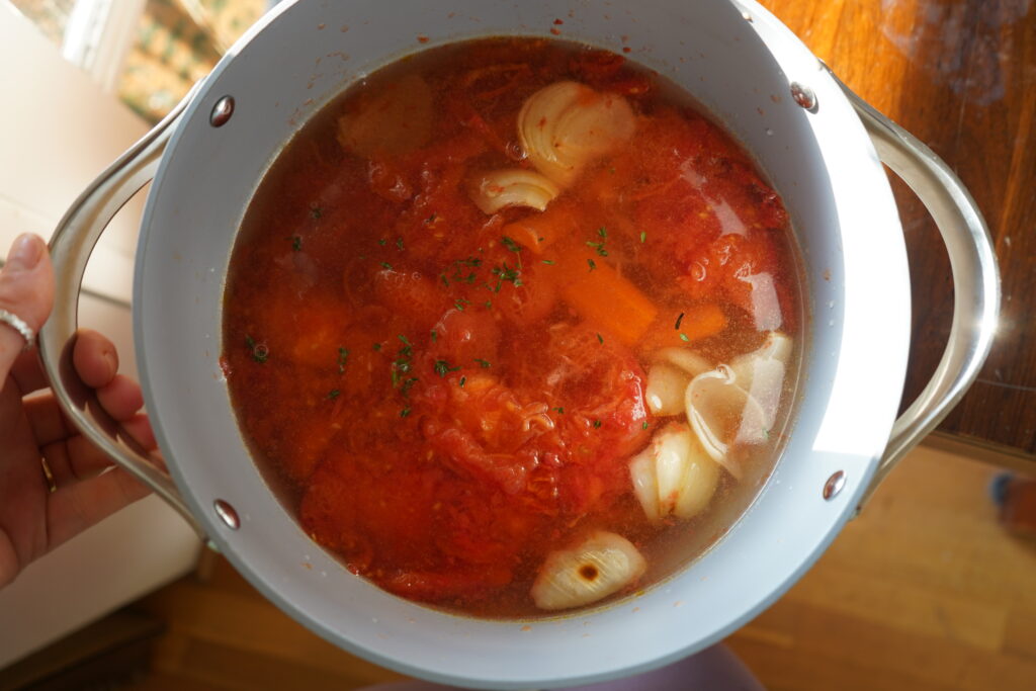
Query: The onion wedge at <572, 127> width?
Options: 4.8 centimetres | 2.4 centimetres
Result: 4.8 centimetres
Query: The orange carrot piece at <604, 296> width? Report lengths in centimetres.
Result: 2.3 centimetres
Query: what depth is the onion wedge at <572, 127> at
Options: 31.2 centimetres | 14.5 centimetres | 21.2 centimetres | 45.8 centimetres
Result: 45.8 centimetres
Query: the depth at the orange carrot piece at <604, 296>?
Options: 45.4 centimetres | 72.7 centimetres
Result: 45.4 centimetres
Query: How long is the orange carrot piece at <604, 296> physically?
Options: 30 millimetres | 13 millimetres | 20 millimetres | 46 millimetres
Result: 46 millimetres
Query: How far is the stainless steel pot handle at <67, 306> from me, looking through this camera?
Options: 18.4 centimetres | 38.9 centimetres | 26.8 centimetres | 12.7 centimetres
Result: 38.9 centimetres
